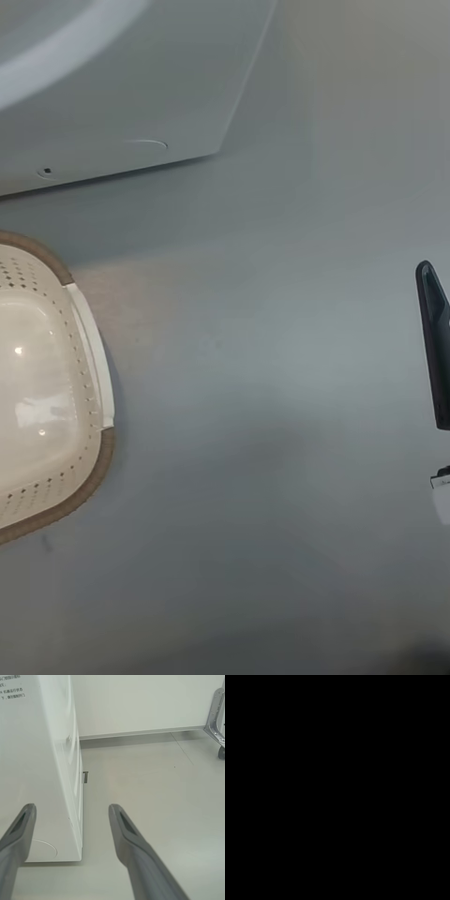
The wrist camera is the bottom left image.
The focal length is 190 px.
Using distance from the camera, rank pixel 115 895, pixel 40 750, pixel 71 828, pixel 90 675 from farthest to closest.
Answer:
pixel 90 675, pixel 115 895, pixel 71 828, pixel 40 750

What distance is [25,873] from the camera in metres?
0.43

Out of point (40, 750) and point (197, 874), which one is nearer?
point (40, 750)

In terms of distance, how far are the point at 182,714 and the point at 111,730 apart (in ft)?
0.95

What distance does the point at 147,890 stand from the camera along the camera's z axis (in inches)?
2.55

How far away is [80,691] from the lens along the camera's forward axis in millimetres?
726

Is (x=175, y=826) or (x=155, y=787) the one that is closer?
(x=175, y=826)

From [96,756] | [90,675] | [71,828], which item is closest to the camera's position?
[71,828]

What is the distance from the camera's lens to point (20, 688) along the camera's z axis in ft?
0.60

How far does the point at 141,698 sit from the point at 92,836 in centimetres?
57.6

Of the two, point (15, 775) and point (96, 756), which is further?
point (96, 756)

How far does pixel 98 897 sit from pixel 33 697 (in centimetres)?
40.8

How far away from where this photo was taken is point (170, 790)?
0.69 metres

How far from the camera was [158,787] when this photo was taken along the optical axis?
703 millimetres

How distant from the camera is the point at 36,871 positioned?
43.6 centimetres

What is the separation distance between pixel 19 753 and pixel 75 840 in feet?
0.73

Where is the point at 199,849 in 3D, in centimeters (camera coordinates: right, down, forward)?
(21.3, 15.4, 52.4)

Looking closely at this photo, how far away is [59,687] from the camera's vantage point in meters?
0.30

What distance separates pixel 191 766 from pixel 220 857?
15.15 inches

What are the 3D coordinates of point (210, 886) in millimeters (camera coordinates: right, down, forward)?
(208, 214, 452)

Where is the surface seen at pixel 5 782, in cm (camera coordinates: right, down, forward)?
(-16.2, -0.8, 25.9)

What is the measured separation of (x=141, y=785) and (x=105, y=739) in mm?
373

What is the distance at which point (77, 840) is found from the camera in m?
0.39
